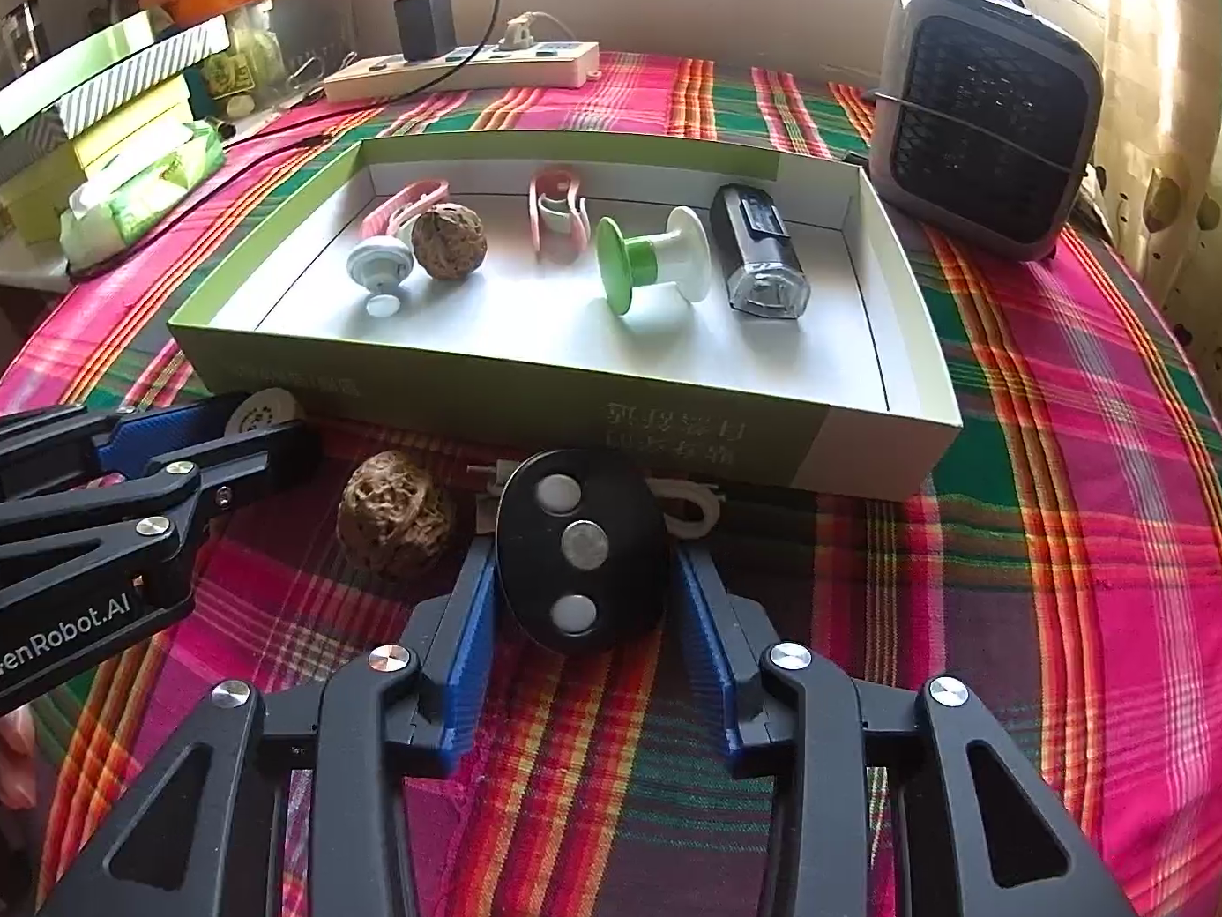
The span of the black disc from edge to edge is 38 mm.
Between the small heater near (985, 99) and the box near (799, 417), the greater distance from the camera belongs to the small heater.
